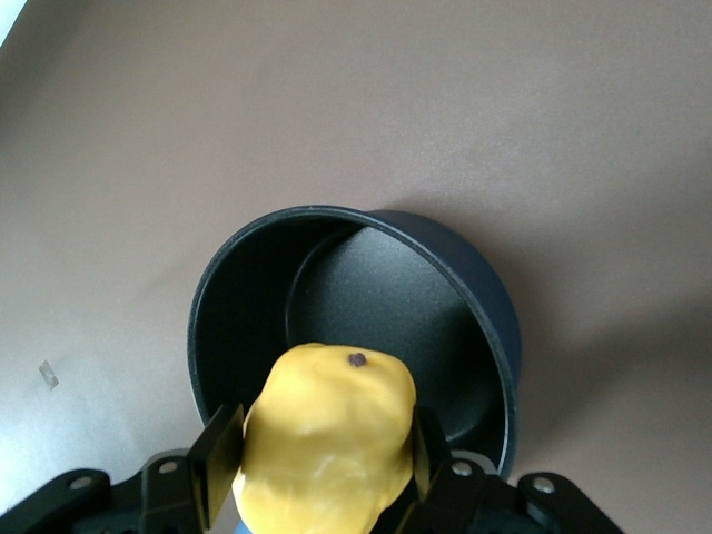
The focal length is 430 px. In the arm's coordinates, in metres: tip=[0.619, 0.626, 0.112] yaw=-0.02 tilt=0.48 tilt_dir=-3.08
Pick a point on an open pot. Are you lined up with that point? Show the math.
Open pot: at (366, 312)
Spot straight below the gripper: (330, 425)
Offset right in the picture ≈ -0.033 m (measured in the arm's xy plane; from this camera angle, the point appears right of the landing spot)
Offset up in the picture ≈ 0.018 m
Picture right, in the arm's axes = (cos(yaw), sin(yaw)) = (cos(-0.02), sin(-0.02)) = (1.000, -0.020)
Picture up, in the arm's axes = (-sin(yaw), cos(yaw)) = (0.020, 1.000)
Move = offset right × picture right + offset up × picture up = -0.033 × (1.000, -0.020) + 0.018 × (0.020, 1.000) = (-0.033, 0.019) m
New position = tip + move = (0.619, 0.626) + (-0.033, 0.019) = (0.586, 0.645) m
Length of the move = √((-0.033)² + 0.019²) = 0.038 m
Lined up (within 0.02 m)? 0.038 ≥ 0.02, so no
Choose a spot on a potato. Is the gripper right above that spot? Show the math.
Potato: at (323, 445)
Spot straight below the gripper: (330, 425)
Offset right in the picture ≈ 0.012 m
Offset up in the picture ≈ 0.008 m (measured in the arm's xy plane; from this camera angle, the point appears below the landing spot)
Picture right, in the arm's axes = (cos(yaw), sin(yaw)) = (cos(-0.02), sin(-0.02)) = (1.000, -0.020)
Picture up, in the arm's axes = (-sin(yaw), cos(yaw)) = (0.020, 1.000)
Move = offset right × picture right + offset up × picture up = 0.012 × (1.000, -0.020) + 0.008 × (0.020, 1.000) = (0.012, 0.008) m
New position = tip + move = (0.619, 0.626) + (0.012, 0.008) = (0.631, 0.634) m
Length of the move = √(0.012² + 0.008²) = 0.014 m
Lined up (within 0.02 m)? 0.014 < 0.02, so yes
